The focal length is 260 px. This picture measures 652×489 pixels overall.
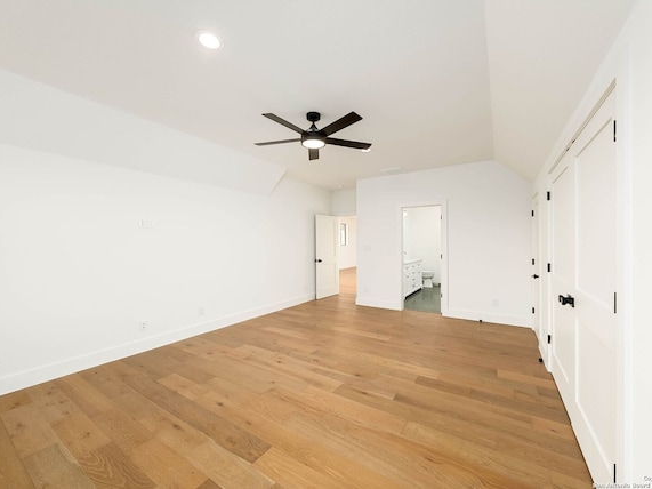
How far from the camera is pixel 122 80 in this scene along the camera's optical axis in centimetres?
215

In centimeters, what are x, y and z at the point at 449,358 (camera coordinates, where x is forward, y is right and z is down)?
(309, 145, 134)

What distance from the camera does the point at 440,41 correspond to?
1727mm

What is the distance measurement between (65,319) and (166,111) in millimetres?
2467

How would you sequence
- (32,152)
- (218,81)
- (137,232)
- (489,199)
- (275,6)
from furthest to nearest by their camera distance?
(489,199)
(137,232)
(32,152)
(218,81)
(275,6)

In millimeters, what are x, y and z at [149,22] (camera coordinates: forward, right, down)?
(1582, -1068, -1339)

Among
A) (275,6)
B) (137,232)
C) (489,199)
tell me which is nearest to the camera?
(275,6)

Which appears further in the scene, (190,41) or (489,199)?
(489,199)

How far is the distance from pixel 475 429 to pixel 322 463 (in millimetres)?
1147

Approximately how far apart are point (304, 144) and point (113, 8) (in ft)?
5.20

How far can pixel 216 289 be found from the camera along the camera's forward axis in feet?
14.1

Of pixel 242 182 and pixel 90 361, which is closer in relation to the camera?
pixel 90 361

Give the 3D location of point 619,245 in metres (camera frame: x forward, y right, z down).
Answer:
(1.13, 1.26, 0.00)

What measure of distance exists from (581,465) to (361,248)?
14.3 ft

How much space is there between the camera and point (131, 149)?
3.09m

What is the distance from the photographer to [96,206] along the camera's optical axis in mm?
3037

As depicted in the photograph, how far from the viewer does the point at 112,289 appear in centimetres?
318

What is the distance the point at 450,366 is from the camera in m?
2.89

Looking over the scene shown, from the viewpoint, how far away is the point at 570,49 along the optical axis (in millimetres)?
1357

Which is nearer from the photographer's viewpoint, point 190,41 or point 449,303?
point 190,41

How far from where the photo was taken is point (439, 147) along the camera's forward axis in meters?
3.74

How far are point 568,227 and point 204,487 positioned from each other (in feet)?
9.98

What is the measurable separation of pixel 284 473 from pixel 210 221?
3.55m
